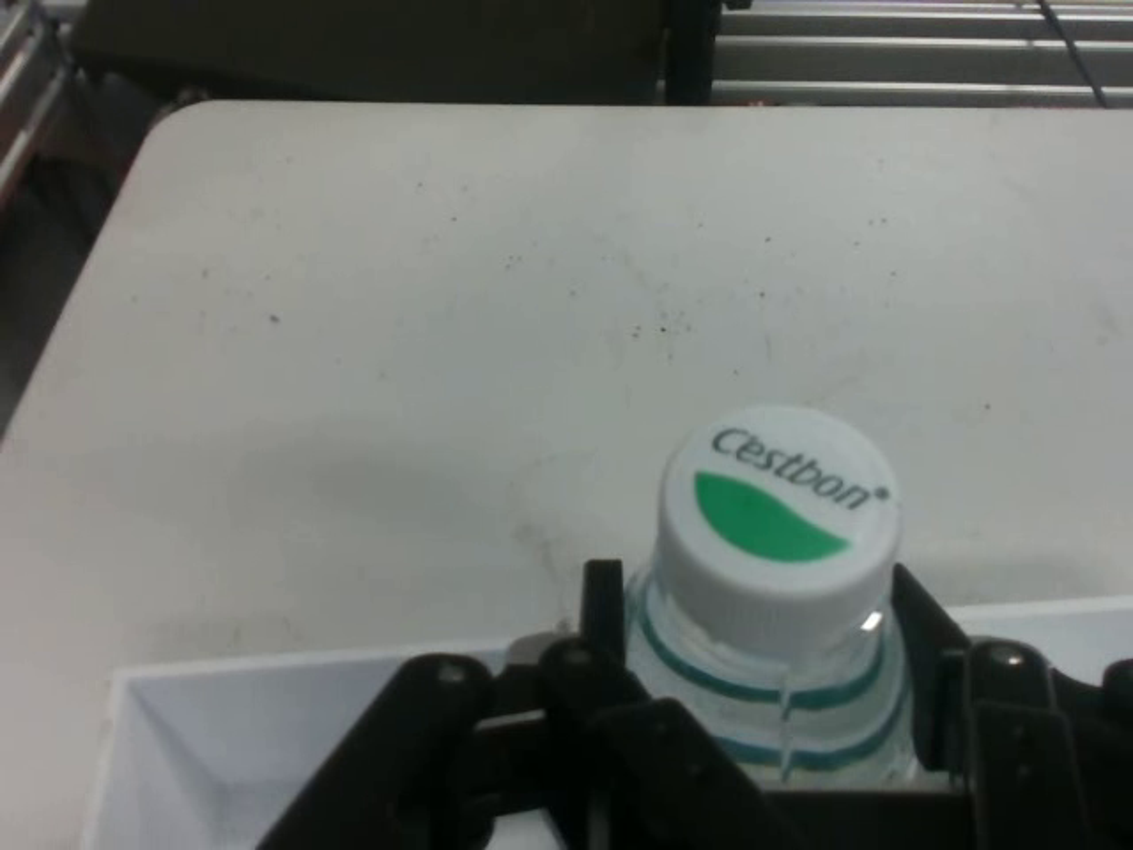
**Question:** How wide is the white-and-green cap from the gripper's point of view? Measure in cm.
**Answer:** About 3.2 centimeters

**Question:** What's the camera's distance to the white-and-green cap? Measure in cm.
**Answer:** About 15.1 centimeters

